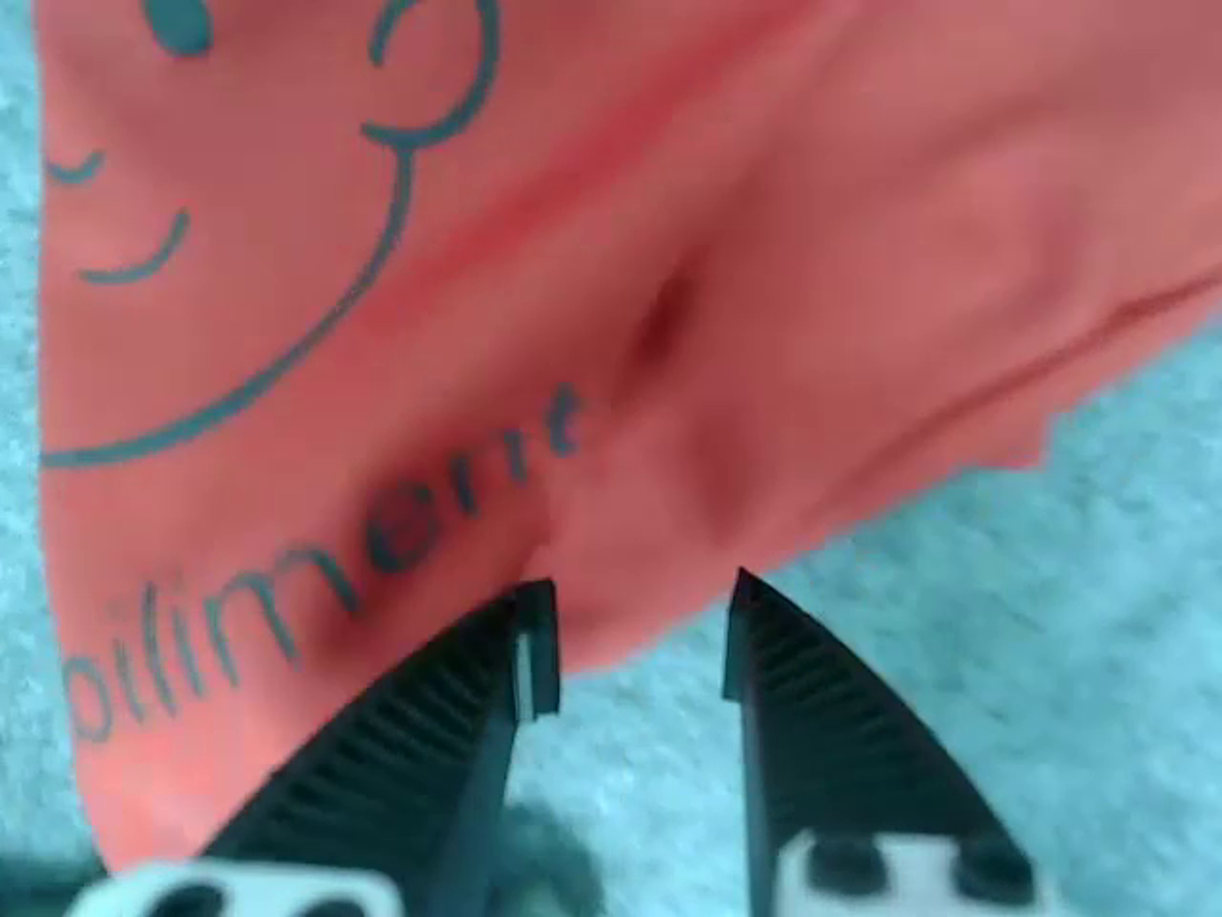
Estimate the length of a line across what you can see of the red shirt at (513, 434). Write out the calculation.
True span ≈ 16.8 cm
Edges: (41, 434), (1043, 434)
Span in the image = 1043 - 41 = 1002 px
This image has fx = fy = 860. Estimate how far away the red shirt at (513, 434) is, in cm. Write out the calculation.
Distance from the camera = focal length · true span / span in the image = 860 · 16.8 / 1002 = 14.4 cm
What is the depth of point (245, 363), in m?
0.137
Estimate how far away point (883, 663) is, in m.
0.170
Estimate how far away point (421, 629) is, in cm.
14.3
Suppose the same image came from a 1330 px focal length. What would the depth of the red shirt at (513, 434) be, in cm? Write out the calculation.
Distance from the camera = focal length · true span / span in the image = 1330 · 16.8 / 1002 = 22.3 cm
